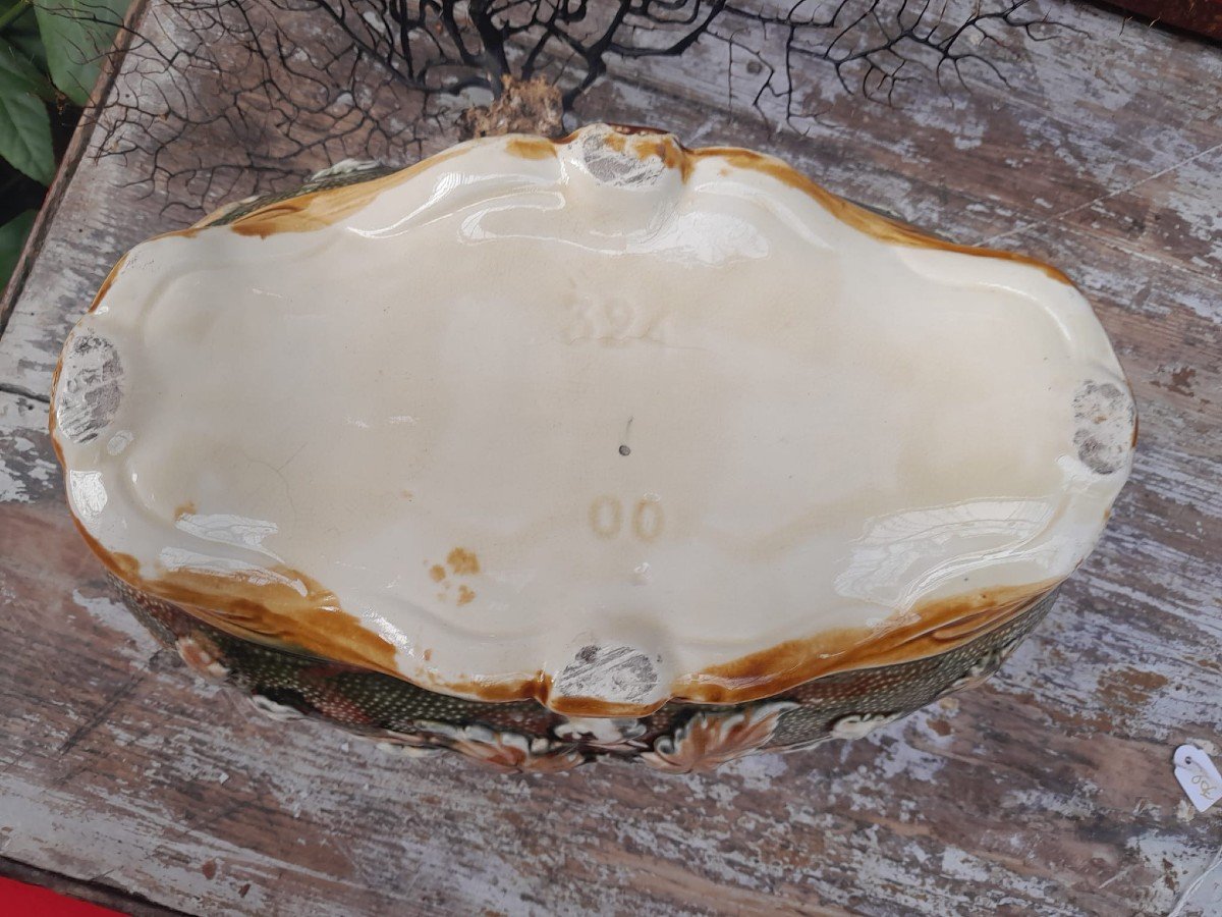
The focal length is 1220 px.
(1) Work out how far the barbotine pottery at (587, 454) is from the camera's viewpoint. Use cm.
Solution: 39.3
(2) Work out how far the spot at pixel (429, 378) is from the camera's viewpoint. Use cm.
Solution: 39.3
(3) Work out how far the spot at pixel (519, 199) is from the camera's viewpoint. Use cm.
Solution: 40.3
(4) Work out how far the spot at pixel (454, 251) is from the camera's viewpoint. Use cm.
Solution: 40.0
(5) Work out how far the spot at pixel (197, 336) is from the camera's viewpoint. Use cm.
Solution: 39.1
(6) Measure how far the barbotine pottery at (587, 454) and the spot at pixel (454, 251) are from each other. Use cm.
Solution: 8.0
